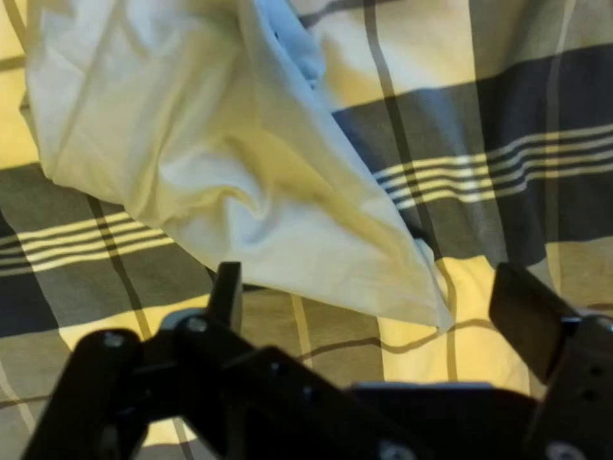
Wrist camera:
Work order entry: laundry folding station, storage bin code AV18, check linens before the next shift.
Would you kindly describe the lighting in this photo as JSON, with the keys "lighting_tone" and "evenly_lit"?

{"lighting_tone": "warm, yellowish", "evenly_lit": false}

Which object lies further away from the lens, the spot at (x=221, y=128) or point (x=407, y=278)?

point (x=407, y=278)

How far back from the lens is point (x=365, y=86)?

about 390 mm

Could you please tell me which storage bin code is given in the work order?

The storage bin code given is AV18.

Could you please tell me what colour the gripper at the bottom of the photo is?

The gripper is black.

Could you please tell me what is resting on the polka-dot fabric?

The fabric is plaid, not polka-dot; a plain pale cloth rests on it.

